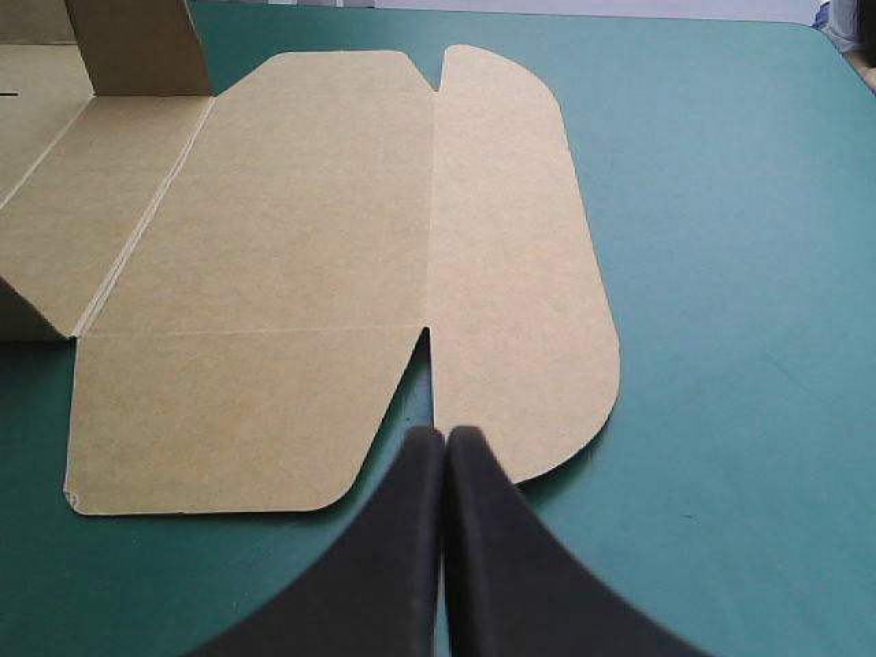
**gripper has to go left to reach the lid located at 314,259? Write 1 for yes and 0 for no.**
1

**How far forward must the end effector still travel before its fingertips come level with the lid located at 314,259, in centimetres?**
27.7 centimetres

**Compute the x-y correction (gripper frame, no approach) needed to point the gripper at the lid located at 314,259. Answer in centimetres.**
7.4 centimetres to the left, 4.7 centimetres down

